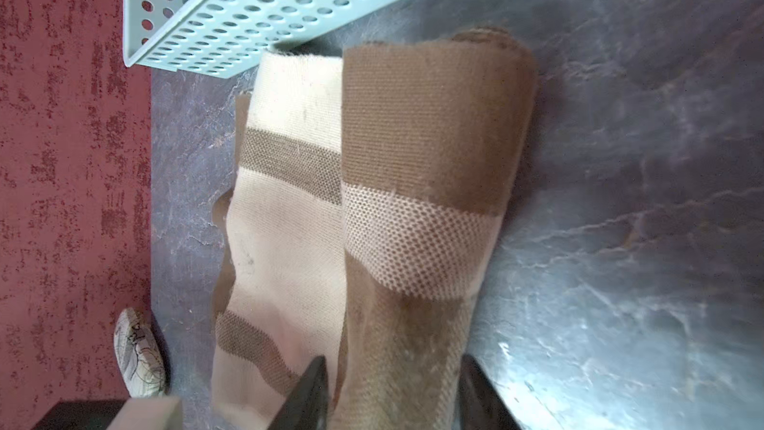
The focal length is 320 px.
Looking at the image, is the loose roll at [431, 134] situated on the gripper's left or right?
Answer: right
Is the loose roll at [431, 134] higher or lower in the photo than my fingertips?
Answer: higher
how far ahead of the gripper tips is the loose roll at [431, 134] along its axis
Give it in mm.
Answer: 44
